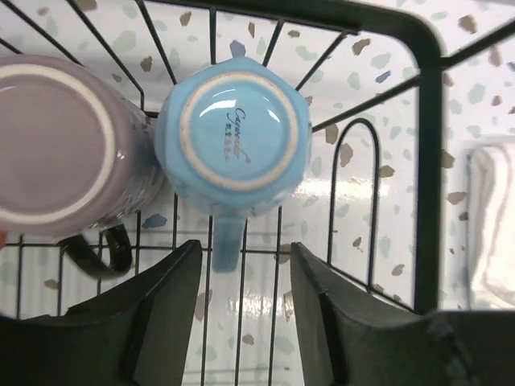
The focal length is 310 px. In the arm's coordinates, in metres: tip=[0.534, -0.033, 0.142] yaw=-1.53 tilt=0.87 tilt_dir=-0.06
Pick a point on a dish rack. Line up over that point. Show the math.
Dish rack: at (346, 18)
Going straight down, the gripper lands at: (242, 242)
Error right in the picture ≈ 0.033 m
Error up in the picture ≈ 0.089 m
Picture right, in the arm's axes = (cos(yaw), sin(yaw)) = (cos(-1.53), sin(-1.53)) = (0.041, -0.999)
Picture up, in the arm's axes = (-sin(yaw), cos(yaw)) = (0.999, 0.041)
Move = error right × picture right + error up × picture up = 0.033 × (0.041, -0.999) + 0.089 × (0.999, 0.041) = (0.090, -0.029) m
New position = tip + move = (0.534, -0.033) + (0.090, -0.029) = (0.624, -0.062) m
Length of the move = √(0.090² + (-0.029)²) = 0.095 m
Lined up already (within 0.02 m)? 0.095 ≥ 0.02, so no
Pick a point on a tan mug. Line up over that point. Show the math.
Tan mug: at (79, 166)
Going straight down, the gripper lands at: (242, 242)
Error right in the picture ≈ -0.075 m
Error up in the picture ≈ 0.036 m
Picture right, in the arm's axes = (cos(yaw), sin(yaw)) = (cos(-1.53), sin(-1.53)) = (0.041, -0.999)
Picture up, in the arm's axes = (-sin(yaw), cos(yaw)) = (0.999, 0.041)
Move = error right × picture right + error up × picture up = -0.075 × (0.041, -0.999) + 0.036 × (0.999, 0.041) = (0.033, 0.076) m
New position = tip + move = (0.534, -0.033) + (0.033, 0.076) = (0.567, 0.043) m
Length of the move = √(0.033² + 0.076²) = 0.083 m
Lined up already (within 0.02 m)? 0.083 ≥ 0.02, so no
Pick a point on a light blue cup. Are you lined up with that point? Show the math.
Light blue cup: at (233, 142)
Going straight down, the gripper lands at: (242, 242)
Error right in the picture ≈ -0.006 m
Error up in the picture ≈ 0.044 m
Picture right, in the arm's axes = (cos(yaw), sin(yaw)) = (cos(-1.53), sin(-1.53)) = (0.041, -0.999)
Picture up, in the arm's axes = (-sin(yaw), cos(yaw)) = (0.999, 0.041)
Move = error right × picture right + error up × picture up = -0.006 × (0.041, -0.999) + 0.044 × (0.999, 0.041) = (0.044, 0.008) m
New position = tip + move = (0.534, -0.033) + (0.044, 0.008) = (0.578, -0.025) m
Length of the move = √(0.044² + 0.008²) = 0.045 m
Lined up (within 0.02 m)? 0.045 ≥ 0.02, so no
